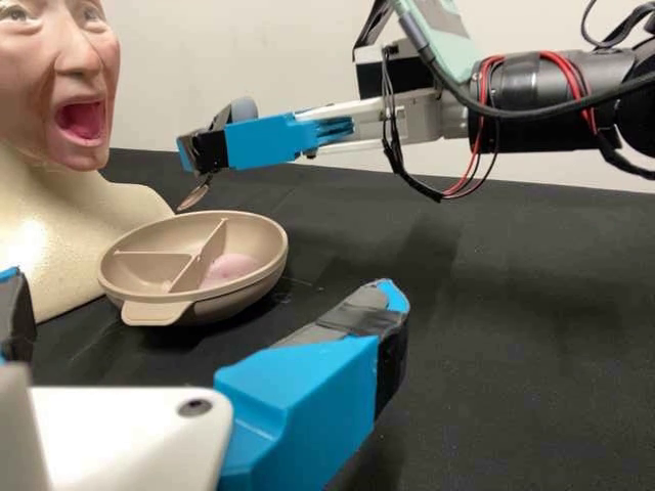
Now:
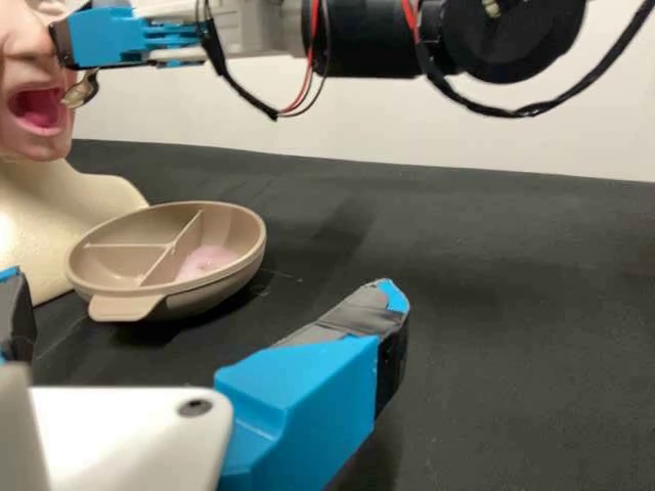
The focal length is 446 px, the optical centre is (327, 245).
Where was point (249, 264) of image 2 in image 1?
[271, 273]
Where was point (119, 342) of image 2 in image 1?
[149, 346]
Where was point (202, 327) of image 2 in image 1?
[226, 333]
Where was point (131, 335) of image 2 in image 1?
[160, 339]
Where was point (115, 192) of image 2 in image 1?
[143, 202]
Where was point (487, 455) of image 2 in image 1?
[505, 465]
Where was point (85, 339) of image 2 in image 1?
[116, 342]
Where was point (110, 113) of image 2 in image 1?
[137, 124]
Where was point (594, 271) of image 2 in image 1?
[614, 285]
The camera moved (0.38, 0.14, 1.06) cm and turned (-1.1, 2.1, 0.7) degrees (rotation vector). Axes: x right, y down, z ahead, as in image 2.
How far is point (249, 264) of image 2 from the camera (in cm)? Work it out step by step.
In image 1: (271, 273)
Lens distortion: small
Without the rotation = (271, 273) rotated by (1.1, -2.1, -0.7) degrees = (255, 265)
Parallax in x = 255 - 249 = 6 px, too small to triangulate
Estimated depth: about 37.9 cm
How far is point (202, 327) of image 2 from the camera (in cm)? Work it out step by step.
In image 1: (226, 333)
Lens distortion: small
Without the rotation = (226, 333) rotated by (1.1, -2.1, -0.7) degrees = (210, 326)
Parallax in x = 210 - 202 = 8 px, too small to triangulate
Estimated depth: about 37.2 cm
